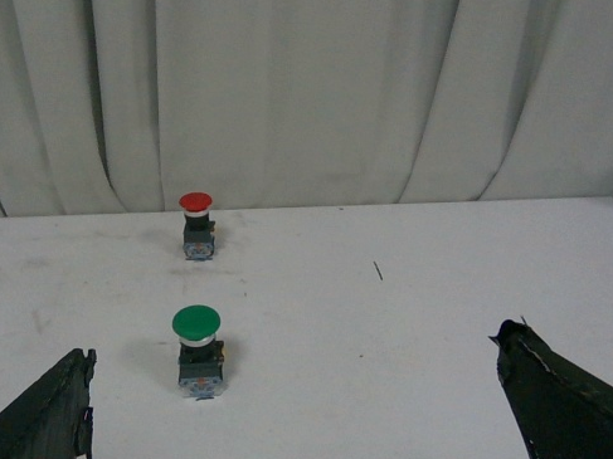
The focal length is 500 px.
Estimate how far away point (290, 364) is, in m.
0.46
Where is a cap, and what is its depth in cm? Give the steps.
Location: (196, 323)
Opposite edges: (173, 325), (219, 325)
Apparent span = 219 - 173 = 46 px
Real span ≈ 3.7 cm
Depth = focal length · real span / apparent span = 500 · 3.7 / 46 = 40.2 cm
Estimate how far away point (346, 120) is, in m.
0.64
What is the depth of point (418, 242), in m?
0.64
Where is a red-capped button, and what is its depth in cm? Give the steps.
Location: (193, 201)
Opposite edges: (179, 202), (212, 202)
Apparent span = 212 - 179 = 33 px
Real span ≈ 3.8 cm
Depth = focal length · real span / apparent span = 500 · 3.8 / 33 = 57.6 cm
